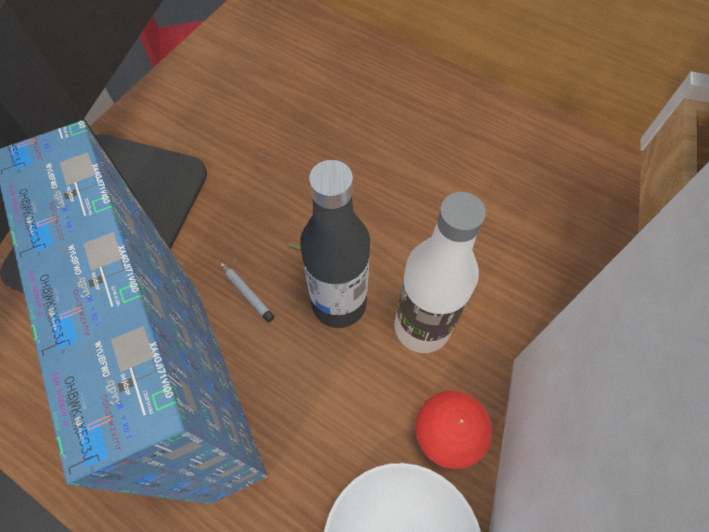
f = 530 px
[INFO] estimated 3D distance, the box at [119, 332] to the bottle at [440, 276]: 23 cm.
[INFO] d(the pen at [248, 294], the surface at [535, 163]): 38 cm.
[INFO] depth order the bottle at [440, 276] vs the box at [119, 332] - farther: The bottle.
